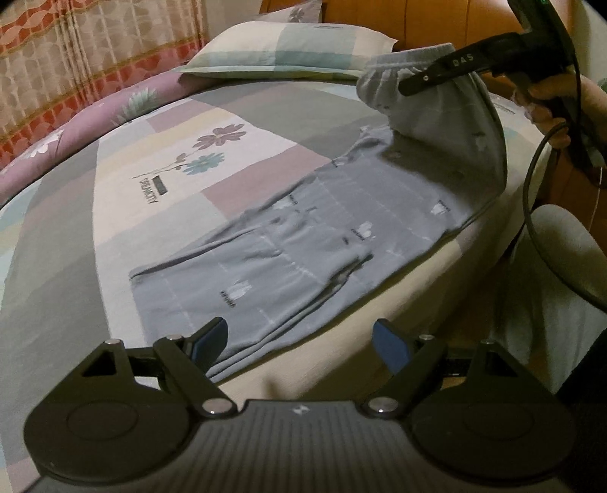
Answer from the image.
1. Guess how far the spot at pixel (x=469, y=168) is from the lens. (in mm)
The depth is 319 mm.
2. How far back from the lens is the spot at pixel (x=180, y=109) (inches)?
It's 28.3 in away.
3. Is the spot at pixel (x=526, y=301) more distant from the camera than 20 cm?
yep
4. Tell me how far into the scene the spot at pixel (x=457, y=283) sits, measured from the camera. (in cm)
It's about 30.3 cm away.
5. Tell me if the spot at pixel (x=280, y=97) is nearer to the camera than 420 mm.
nope
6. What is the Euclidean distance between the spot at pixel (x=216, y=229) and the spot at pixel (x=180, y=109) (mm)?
~648 mm
